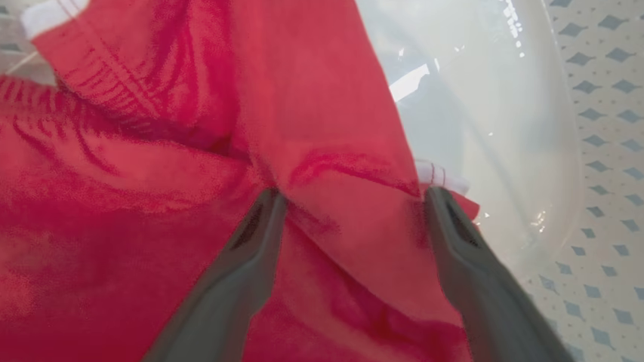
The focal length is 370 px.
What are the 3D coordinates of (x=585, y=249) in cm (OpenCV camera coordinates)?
(11.7, 3.1, 15.1)

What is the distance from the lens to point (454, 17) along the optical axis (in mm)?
156

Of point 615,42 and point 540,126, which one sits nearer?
point 615,42

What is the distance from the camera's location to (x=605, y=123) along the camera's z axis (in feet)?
0.441

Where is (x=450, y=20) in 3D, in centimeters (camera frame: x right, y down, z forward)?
(5.7, -7.1, 15.7)

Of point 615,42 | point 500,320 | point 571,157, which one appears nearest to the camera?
point 500,320

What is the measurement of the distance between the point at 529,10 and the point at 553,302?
126mm

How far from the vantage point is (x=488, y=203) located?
0.574ft

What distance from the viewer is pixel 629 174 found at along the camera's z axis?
0.436 feet

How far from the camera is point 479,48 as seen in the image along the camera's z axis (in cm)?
15.9

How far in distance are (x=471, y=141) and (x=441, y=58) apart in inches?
1.65

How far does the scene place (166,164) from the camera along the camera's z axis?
128 millimetres

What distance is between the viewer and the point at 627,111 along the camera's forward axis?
123 millimetres

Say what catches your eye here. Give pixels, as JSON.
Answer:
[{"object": "red clothing", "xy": [110, 213]}]

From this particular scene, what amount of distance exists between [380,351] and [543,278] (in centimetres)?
8.8

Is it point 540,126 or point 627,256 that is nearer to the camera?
point 627,256

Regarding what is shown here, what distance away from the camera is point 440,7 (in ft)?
0.509

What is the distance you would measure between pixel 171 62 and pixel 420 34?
0.102 metres
